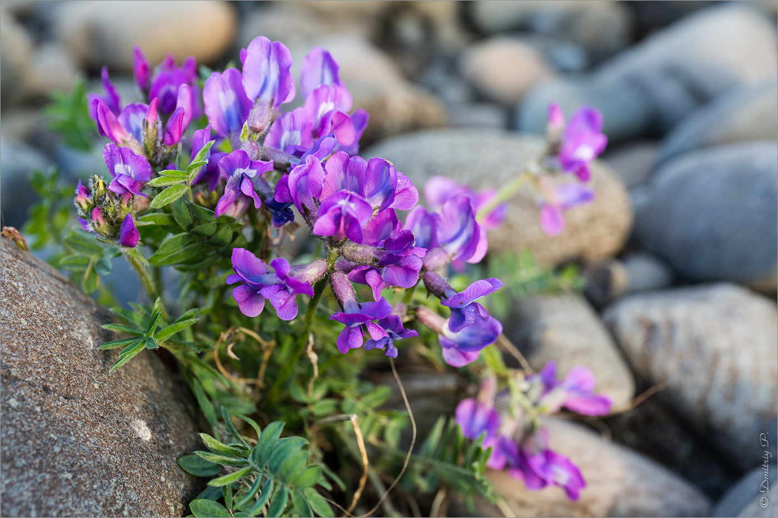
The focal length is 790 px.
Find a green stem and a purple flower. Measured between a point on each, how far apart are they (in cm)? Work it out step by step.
Green stem: pixel (299, 345), depth ≈ 19.0 cm
Purple flower: pixel (266, 285), depth ≈ 17.1 cm
Offset in the image plane ≈ 1.6 cm
Depth offset = 19.0 - 17.1 = 1.9 cm
Distance = sqrt(offset in the image plane^2 + depth offset^2) = sqrt(1.6^2 + 1.9^2) = 2.5 cm
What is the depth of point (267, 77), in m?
0.19
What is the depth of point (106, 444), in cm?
17.4
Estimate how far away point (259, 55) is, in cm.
18.8
